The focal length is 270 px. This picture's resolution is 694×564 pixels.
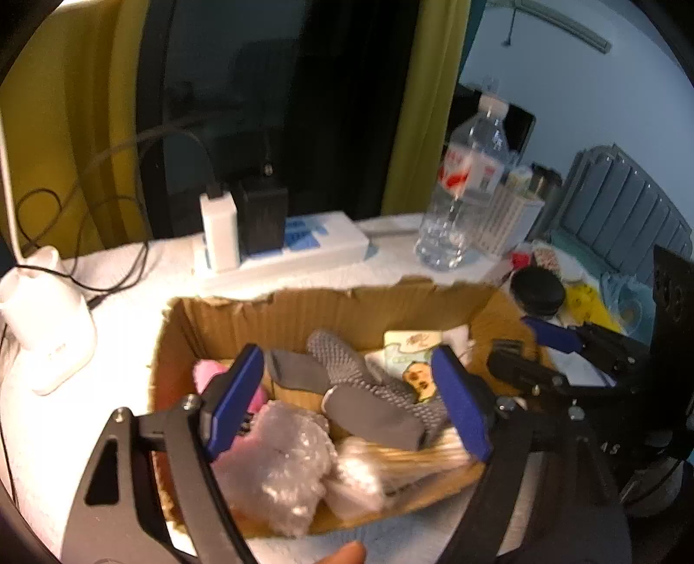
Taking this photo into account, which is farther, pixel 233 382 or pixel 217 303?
pixel 217 303

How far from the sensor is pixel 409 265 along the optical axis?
329 mm

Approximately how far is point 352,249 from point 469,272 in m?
0.176

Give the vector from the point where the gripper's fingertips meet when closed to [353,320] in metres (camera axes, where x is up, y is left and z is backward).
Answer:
(0.006, -0.007, -0.060)

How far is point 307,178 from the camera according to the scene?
83.4 centimetres

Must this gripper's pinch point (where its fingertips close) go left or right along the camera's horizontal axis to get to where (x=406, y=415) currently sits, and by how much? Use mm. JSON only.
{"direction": "right", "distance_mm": 32}

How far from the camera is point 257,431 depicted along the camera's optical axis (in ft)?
0.327

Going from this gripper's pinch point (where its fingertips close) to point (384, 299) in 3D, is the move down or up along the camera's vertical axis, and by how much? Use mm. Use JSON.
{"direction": "up", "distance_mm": 21}

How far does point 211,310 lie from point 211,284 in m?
0.088

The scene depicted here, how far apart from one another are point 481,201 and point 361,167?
76.9cm

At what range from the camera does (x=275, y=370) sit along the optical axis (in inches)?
6.83

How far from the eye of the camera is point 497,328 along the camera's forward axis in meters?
0.184

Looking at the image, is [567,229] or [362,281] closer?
[362,281]

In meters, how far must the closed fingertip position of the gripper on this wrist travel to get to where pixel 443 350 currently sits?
0.049

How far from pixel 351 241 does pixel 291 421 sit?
0.719ft

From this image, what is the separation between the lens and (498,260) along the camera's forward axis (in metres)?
0.377

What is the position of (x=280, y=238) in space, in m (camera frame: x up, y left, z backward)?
(0.039, 0.061, -0.247)

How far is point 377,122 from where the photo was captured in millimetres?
804

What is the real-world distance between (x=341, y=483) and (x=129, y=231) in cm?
46.7

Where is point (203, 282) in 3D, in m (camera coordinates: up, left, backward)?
(-0.002, 0.130, -0.221)

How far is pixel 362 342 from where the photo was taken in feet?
0.690

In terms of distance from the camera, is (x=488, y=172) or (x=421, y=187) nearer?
(x=488, y=172)

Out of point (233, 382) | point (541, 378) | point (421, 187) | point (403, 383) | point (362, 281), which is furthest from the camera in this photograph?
point (421, 187)

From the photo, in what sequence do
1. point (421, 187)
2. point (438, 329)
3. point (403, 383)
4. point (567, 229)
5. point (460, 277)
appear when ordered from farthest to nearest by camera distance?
point (567, 229), point (421, 187), point (460, 277), point (438, 329), point (403, 383)

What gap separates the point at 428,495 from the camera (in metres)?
0.088

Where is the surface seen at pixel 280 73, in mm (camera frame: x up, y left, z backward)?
(534, 164, -519)

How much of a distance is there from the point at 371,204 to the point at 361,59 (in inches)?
21.76
